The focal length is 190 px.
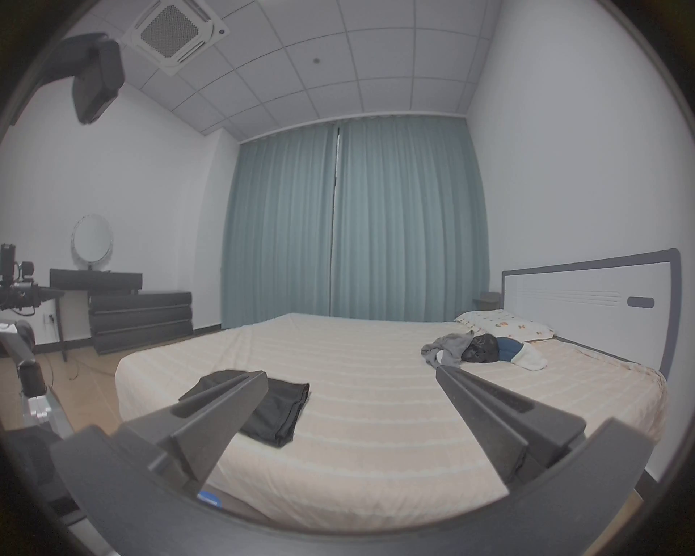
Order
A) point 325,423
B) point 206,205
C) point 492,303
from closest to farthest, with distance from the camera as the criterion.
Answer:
point 325,423, point 492,303, point 206,205

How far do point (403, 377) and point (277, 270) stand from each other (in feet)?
6.334

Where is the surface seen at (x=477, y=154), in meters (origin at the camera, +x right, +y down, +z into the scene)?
(1.511, -1.434, 1.654)

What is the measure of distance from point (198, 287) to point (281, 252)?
47.01 inches

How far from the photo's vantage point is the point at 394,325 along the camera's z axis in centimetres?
140.0

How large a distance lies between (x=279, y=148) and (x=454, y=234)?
2.497 m

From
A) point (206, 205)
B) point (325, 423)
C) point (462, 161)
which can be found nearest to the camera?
point (325, 423)

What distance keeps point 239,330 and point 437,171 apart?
2.371 meters

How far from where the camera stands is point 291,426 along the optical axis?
328mm

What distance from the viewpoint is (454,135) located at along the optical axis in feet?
5.723

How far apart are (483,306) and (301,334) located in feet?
5.524

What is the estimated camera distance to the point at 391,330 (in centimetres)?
123.6

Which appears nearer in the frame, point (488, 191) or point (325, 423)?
point (325, 423)

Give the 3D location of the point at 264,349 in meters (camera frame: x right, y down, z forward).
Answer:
(-0.378, 0.323, 0.780)

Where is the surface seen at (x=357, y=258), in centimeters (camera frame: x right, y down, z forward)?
(10.8, -21.4, 196.6)

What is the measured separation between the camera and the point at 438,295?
5.873 feet

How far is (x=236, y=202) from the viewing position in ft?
7.681

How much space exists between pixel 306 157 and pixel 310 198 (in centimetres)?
61.2

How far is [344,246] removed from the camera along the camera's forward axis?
1.997m

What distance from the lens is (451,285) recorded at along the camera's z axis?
176.8cm

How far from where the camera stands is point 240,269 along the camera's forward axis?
7.505ft

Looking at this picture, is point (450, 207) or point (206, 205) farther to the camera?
point (206, 205)
